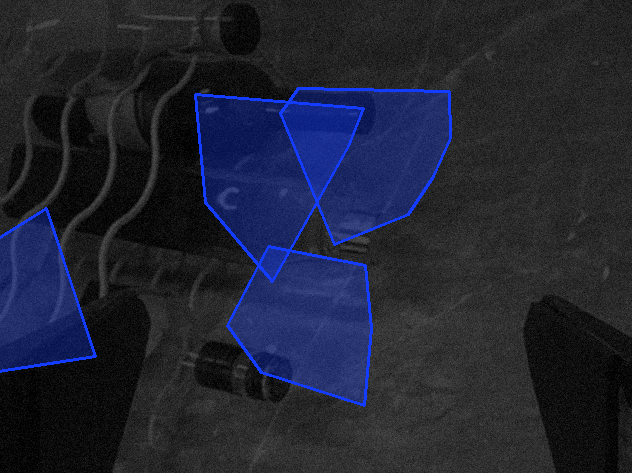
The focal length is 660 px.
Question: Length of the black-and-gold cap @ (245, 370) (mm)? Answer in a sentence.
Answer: The longest visible dimension of the black-and-gold cap @ (245, 370) is 62 millimetres.

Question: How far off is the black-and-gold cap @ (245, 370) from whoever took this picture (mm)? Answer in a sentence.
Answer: The black-and-gold cap @ (245, 370) appears at a camera distance of 400 millimetres.

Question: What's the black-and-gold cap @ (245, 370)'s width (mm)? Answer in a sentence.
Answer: The physical width of the black-and-gold cap @ (245, 370) comes out to 29 millimetres.

